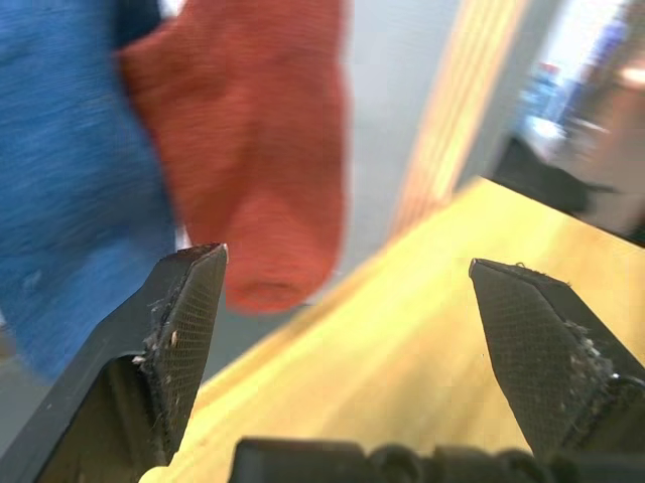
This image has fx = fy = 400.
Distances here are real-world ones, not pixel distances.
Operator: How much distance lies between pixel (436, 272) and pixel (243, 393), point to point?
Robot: 16.2 centimetres
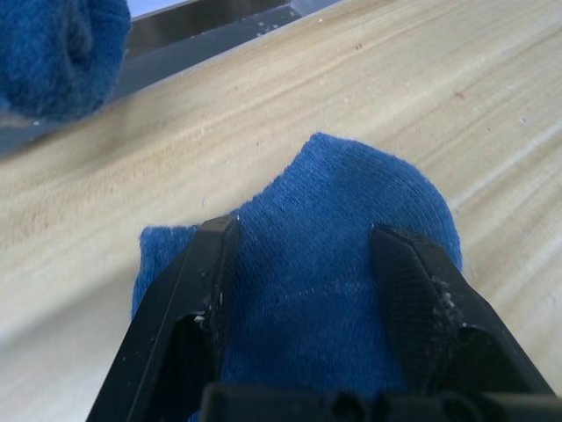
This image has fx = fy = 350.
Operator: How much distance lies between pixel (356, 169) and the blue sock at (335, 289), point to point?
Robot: 4.1 centimetres
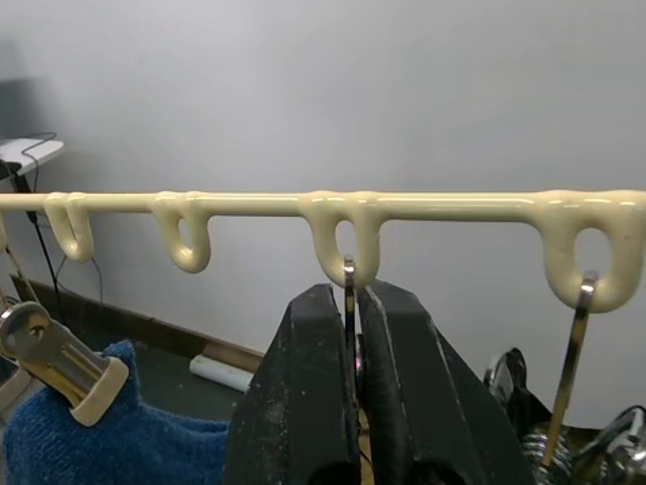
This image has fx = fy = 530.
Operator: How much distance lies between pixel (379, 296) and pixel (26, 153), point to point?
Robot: 102.4 centimetres
